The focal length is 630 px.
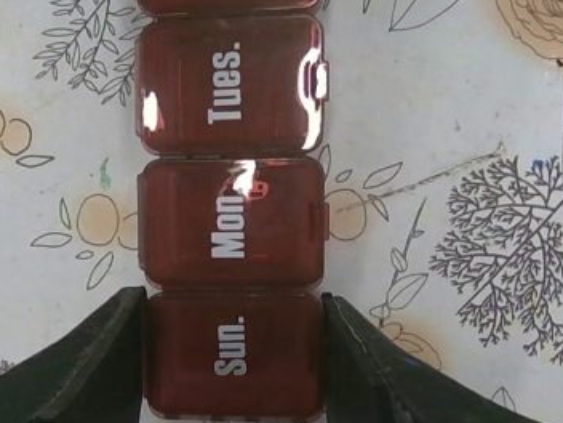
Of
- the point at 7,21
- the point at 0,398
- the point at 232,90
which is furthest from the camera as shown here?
the point at 7,21

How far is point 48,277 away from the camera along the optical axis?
0.154 meters

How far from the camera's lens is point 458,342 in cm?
15.6

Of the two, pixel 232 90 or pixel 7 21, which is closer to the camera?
pixel 232 90

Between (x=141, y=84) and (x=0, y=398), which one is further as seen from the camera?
(x=141, y=84)

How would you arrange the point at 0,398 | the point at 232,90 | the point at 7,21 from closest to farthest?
1. the point at 0,398
2. the point at 232,90
3. the point at 7,21

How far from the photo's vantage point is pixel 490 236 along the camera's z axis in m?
0.155

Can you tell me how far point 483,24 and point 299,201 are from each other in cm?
6.5

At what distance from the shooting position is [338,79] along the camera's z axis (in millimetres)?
153

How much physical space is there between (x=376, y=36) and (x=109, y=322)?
0.299ft

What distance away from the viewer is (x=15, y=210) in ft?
0.503

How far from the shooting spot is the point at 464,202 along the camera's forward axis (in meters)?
0.155

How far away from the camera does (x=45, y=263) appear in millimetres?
154

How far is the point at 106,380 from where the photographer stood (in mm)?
101

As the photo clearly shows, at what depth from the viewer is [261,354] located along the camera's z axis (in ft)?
0.429

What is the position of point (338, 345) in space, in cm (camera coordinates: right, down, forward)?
(1.1, 2.5, 11.9)

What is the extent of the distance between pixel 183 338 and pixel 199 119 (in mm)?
46

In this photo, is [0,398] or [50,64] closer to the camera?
[0,398]

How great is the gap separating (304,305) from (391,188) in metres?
0.040

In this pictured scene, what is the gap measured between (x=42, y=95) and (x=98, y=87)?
1.4cm

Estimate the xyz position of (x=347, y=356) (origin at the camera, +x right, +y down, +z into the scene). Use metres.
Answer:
(0.011, 0.025, 0.109)

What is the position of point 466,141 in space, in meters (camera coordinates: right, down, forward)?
(0.044, -0.017, 0.154)

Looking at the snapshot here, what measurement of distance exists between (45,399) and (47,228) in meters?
0.081
